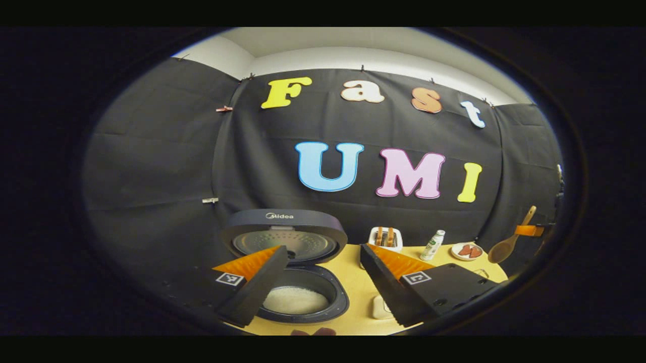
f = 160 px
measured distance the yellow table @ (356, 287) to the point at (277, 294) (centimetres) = 26.5
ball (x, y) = not found
